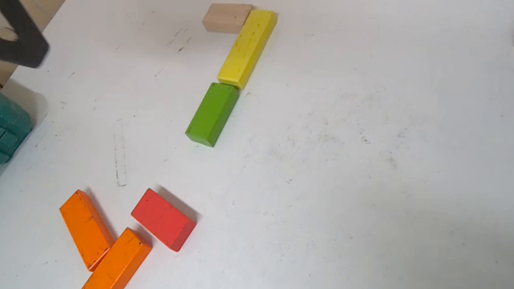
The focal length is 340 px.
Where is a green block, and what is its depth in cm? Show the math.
Position in the image: (221, 97)
Opposite edges: (197, 142), (227, 84)
Size in pixels = √((227 − 197)² + (142 − 84)²) = 65 px
Physical size ≈ 6.5 cm
Distance = focal length × physical size / size in pixels = 340 × 6.5 / 65 = 34.0 cm
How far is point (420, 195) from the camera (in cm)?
25.3
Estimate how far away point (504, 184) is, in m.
0.235
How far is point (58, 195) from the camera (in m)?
0.397
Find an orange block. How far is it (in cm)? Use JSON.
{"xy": [126, 255], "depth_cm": 30.9}
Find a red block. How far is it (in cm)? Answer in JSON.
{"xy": [160, 217], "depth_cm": 31.2}
